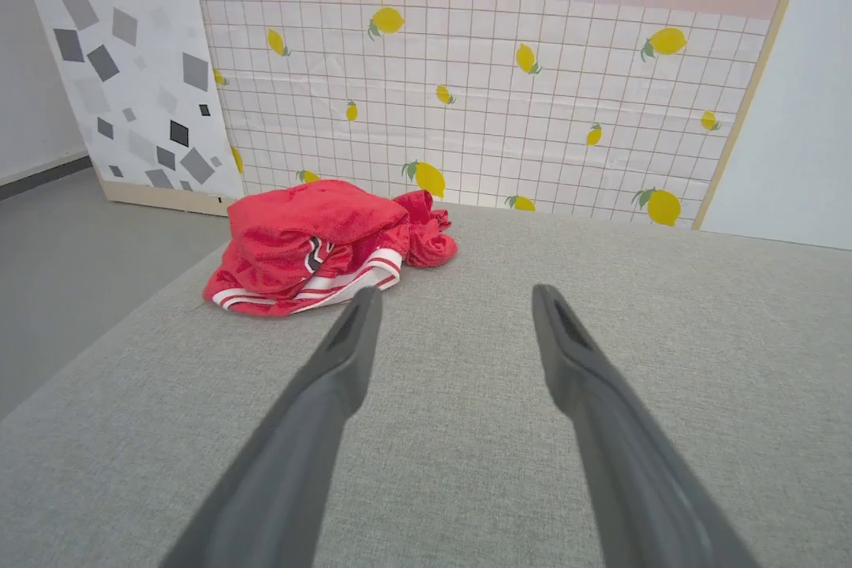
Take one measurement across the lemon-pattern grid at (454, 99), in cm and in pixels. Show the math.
Actual size: about 121.6 cm
Opposite edges: (219, 81), (733, 121)
Size in the image = sqrt((733 - 219)^2 + (121 - 81)^2) = 516 px
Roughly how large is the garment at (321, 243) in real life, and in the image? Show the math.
Actual size: about 21.8 cm
Opposite edges: (220, 266), (446, 215)
Size in the image = sqrt((446 - 220)^2 + (266 - 215)^2) = 232 px
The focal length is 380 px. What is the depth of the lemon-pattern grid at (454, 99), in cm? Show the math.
Distance = focal length * actual size / size in the image = 380 * 121.6 / 516 = 89.6 cm
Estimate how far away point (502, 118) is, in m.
0.892
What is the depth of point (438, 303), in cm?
30.7
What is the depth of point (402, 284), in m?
0.328
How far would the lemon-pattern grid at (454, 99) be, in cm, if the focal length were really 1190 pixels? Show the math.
Distance = focal length * actual size / size in the image = 1190 * 121.6 / 516 = 280.4 cm
